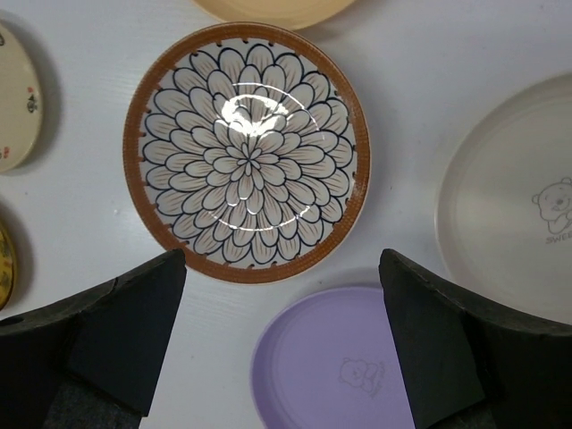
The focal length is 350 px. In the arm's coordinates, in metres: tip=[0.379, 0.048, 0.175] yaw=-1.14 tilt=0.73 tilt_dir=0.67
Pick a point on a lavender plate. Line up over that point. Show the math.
Lavender plate: at (332, 367)
Going straight down, the gripper lands at: (325, 206)
Offset right in the image ≈ 0.006 m
Offset up in the image ≈ -0.157 m
Image right, in the arm's axes = (cos(yaw), sin(yaw)) = (cos(-1.14), sin(-1.14)) = (0.418, -0.909)
Image up, in the arm's axes = (-sin(yaw), cos(yaw)) = (0.909, 0.418)
Move = offset right · image right + offset up · image up = 0.006 · (0.418, -0.909) + (-0.157) · (0.909, 0.418) = (-0.140, -0.071) m
Target = tip + move = (0.379, 0.048) + (-0.140, -0.071) = (0.239, -0.023) m
Length of the move = √((-0.140)² + (-0.071)²) = 0.157 m
Already lined up (within 0.02 m)? 0.157 ≥ 0.02, so no
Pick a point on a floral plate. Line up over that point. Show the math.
Floral plate: at (247, 152)
Going straight down, the gripper lands at: (325, 206)
Offset right in the image ≈ -0.069 m
Offset up in the image ≈ 0.044 m
Image right, in the arm's axes = (cos(yaw), sin(yaw)) = (cos(-1.14), sin(-1.14)) = (0.418, -0.909)
Image up, in the arm's axes = (-sin(yaw), cos(yaw)) = (0.909, 0.418)
Move = offset right · image right + offset up · image up = -0.069 · (0.418, -0.909) + 0.044 · (0.909, 0.418) = (0.011, 0.081) m
Target = tip + move = (0.379, 0.048) + (0.011, 0.081) = (0.390, 0.129) m
Length of the move = √(0.011² + 0.081²) = 0.082 m
Already lined up (within 0.02 m)? 0.082 ≥ 0.02, so no
